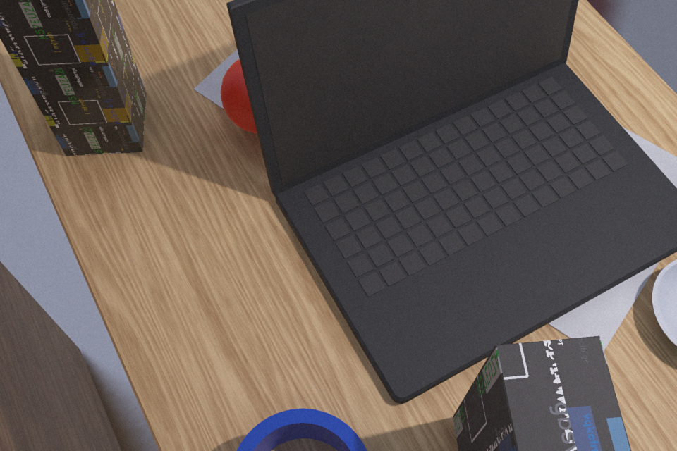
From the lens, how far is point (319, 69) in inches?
22.05

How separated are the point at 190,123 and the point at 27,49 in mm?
171

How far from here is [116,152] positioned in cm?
66.5

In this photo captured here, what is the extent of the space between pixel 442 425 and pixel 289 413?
0.122 meters

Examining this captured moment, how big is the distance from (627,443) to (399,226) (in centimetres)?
27.7

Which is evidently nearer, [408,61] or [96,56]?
[96,56]

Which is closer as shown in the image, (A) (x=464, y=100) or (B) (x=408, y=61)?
(B) (x=408, y=61)

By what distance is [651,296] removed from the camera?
1.990 feet

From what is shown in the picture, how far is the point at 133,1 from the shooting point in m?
0.755

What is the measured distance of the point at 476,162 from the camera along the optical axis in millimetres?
651

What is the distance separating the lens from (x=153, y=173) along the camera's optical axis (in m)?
0.657

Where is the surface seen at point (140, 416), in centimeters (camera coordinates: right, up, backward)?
(-36.2, -34.9, -135.9)

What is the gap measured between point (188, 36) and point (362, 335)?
1.166 feet

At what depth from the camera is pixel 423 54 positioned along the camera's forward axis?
0.604 metres

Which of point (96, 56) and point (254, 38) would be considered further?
point (96, 56)

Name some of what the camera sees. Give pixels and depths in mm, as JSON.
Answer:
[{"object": "laptop", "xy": [446, 171], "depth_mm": 646}]

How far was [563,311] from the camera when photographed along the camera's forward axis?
588mm

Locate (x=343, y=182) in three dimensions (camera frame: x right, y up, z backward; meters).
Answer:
(0.004, 0.037, -0.640)
